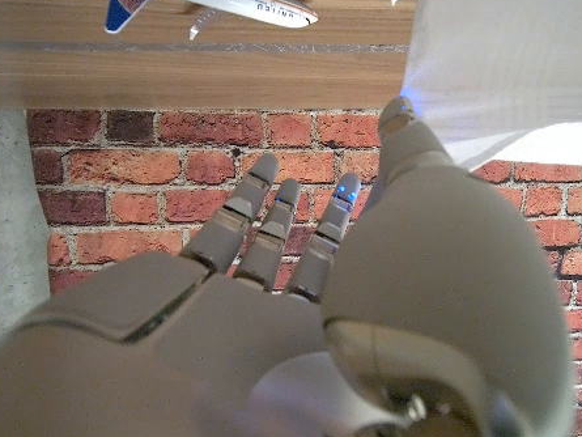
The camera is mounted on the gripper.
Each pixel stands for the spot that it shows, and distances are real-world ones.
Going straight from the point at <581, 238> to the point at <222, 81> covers 825 mm.
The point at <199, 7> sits 252 mm from the camera.
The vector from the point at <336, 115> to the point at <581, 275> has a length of 679 mm.
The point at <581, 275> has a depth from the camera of 620 mm.
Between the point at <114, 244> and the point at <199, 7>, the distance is 482 mm.
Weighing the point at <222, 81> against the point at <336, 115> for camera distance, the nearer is the point at <222, 81>.
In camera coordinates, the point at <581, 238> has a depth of 609 mm.
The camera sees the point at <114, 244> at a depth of 601 mm.
